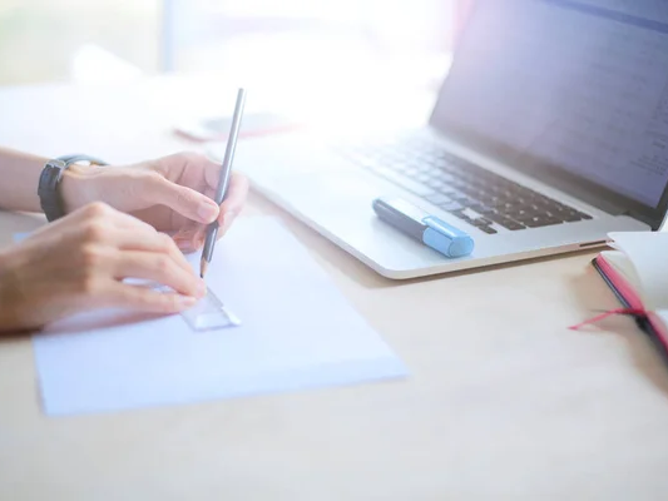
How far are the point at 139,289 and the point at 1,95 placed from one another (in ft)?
2.54

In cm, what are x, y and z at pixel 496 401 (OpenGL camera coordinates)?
(12, -11, -64)

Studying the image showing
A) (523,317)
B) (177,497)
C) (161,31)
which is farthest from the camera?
(161,31)

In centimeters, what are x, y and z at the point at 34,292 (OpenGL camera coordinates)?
(-23, -3, -66)

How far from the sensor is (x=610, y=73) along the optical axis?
1.03 metres

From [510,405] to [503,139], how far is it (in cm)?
59

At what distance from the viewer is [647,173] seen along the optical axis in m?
0.97

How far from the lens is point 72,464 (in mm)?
533

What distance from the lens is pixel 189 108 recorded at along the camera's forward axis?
133cm

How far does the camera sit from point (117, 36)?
3709mm

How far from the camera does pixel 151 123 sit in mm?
1250

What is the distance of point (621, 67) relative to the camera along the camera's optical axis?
3.35 ft

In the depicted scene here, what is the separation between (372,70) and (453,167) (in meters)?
0.65

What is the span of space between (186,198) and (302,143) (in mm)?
377

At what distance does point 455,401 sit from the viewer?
24.8 inches

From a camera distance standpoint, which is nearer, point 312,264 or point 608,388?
point 608,388

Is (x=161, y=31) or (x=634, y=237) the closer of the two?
(x=634, y=237)

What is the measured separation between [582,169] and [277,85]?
2.12 ft

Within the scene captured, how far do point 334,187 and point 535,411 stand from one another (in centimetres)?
46

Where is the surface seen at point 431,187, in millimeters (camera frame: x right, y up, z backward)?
(115, 74, -1032)

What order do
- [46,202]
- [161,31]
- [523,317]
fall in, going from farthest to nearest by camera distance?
[161,31], [46,202], [523,317]

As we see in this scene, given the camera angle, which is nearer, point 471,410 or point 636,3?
point 471,410

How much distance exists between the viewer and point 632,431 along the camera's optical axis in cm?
62
